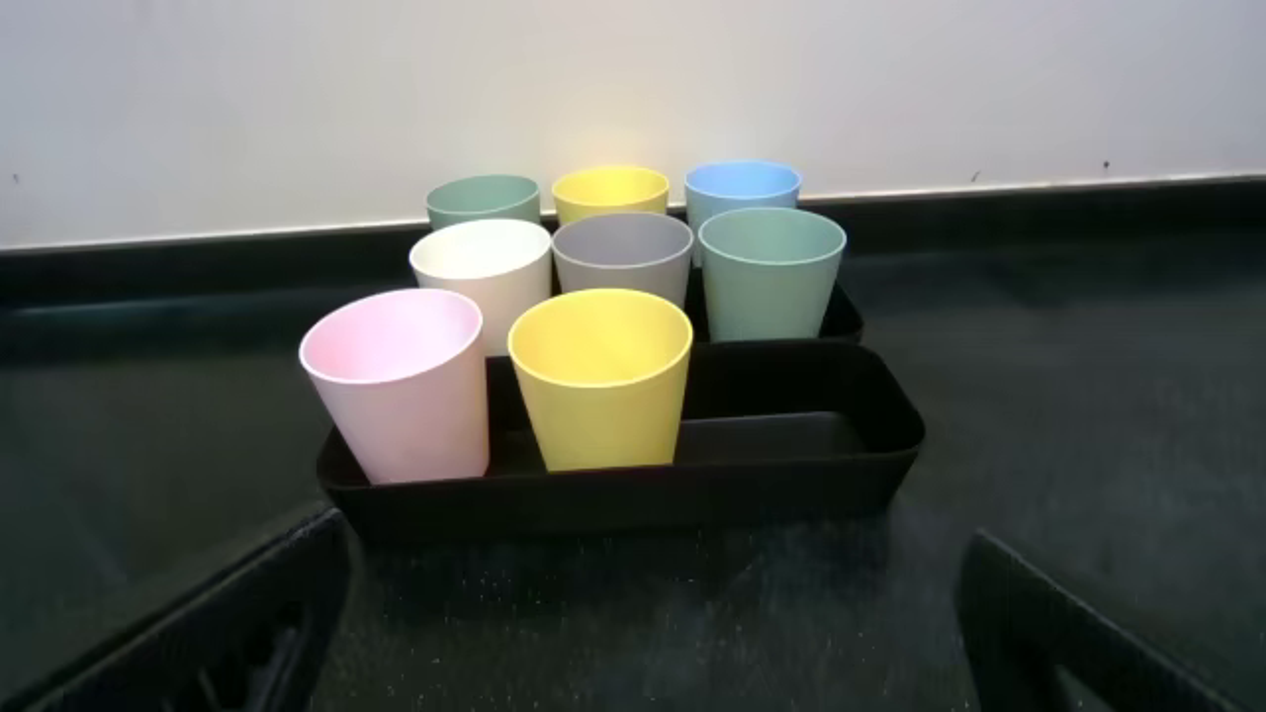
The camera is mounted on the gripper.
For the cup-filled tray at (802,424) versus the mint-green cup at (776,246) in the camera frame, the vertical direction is down.
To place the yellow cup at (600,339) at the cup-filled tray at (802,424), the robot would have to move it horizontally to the right in the image.
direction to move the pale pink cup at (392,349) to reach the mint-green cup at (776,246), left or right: right
